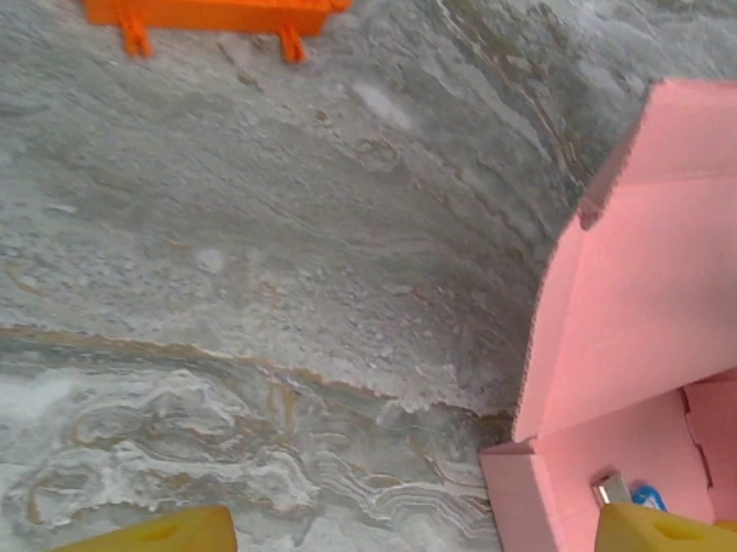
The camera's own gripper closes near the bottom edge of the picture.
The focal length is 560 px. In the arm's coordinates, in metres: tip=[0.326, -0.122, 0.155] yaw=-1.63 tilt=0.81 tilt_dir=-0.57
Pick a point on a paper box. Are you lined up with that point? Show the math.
Paper box: at (704, 251)
Going straight down, the gripper lands at: (250, 496)
Gap right in the image ≈ 0.160 m
Gap up in the image ≈ 0.096 m
Image right, in the arm's axes = (cos(yaw), sin(yaw)) = (cos(-1.63), sin(-1.63)) = (-0.059, -0.998)
Image up, in the arm's axes = (-sin(yaw), cos(yaw)) = (0.998, -0.059)
Move = gap right · image right + gap up · image up = 0.160 · (-0.059, -0.998) + 0.096 · (0.998, -0.059) = (0.086, -0.165) m
New position = tip + move = (0.326, -0.122) + (0.086, -0.165) = (0.412, -0.287) m
Length of the move = √(0.086² + (-0.165)²) = 0.186 m
Lined up (within 0.02 m)? 0.186 ≥ 0.02, so no
